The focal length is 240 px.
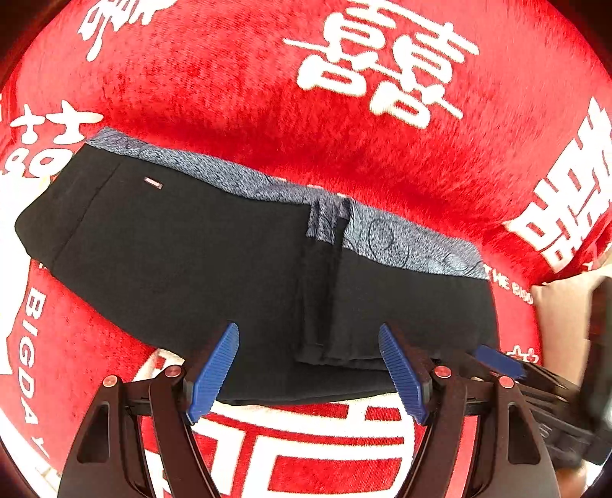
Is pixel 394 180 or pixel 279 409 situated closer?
pixel 279 409

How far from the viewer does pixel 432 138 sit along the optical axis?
22.4 centimetres

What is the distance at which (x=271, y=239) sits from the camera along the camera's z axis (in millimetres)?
237

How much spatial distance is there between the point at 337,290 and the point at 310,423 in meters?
0.125

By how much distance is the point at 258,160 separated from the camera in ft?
0.988

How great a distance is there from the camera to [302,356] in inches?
7.39

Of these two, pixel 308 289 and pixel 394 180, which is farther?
pixel 394 180

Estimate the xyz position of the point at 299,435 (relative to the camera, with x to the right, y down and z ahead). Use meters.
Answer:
(-0.007, 0.153, 0.166)

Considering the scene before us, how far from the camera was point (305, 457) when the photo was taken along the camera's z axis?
0.157 metres

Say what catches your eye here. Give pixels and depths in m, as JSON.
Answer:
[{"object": "red cloth", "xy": [267, 95], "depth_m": 0.215}]

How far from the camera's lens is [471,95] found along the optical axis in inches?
6.49

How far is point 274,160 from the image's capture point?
0.300m

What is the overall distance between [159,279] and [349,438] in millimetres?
231

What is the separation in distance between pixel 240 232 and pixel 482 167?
0.316 m

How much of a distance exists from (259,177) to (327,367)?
0.231 metres

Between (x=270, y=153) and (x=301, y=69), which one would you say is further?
(x=270, y=153)

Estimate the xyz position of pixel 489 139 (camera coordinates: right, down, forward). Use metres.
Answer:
(0.227, -0.151, 0.198)

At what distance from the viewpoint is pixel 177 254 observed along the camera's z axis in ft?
0.673
